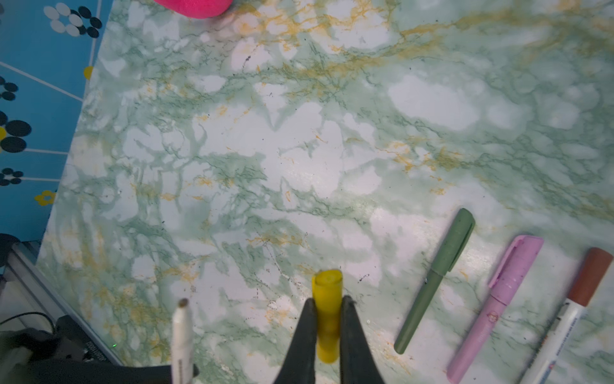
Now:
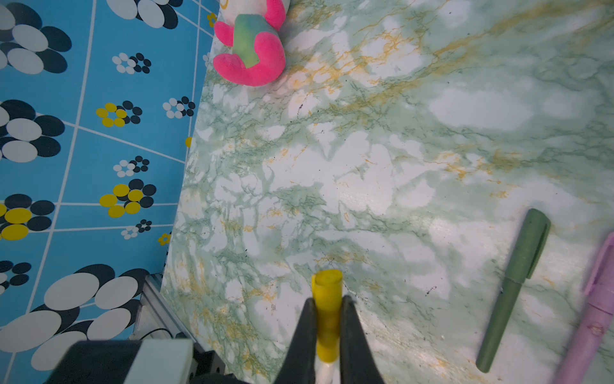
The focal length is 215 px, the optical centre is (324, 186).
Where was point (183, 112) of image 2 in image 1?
[81, 29]
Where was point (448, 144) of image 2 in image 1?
[400, 134]
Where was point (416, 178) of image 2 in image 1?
[365, 164]
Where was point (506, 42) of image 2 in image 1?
[469, 39]
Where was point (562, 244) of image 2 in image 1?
[480, 242]
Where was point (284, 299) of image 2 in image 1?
[207, 280]
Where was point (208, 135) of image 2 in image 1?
[118, 69]
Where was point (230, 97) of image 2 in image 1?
[154, 25]
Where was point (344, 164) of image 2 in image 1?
[292, 137]
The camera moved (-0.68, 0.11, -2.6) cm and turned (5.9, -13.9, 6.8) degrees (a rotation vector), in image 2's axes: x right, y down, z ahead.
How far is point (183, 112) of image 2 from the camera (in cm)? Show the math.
Match in image 1: (81, 29)
Lens distortion: small, but non-square pixels can throw off triangulation
Depth ~ 55.5 cm
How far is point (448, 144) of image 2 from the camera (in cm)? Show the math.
Match in image 1: (400, 134)
Lens distortion: small
Corrected for the turn = (400, 134) rotated by (-5.9, 13.9, -6.8) degrees = (456, 139)
Shift in x = 456 - 448 = 8 px, too small to triangulate
Depth ~ 22.3 cm
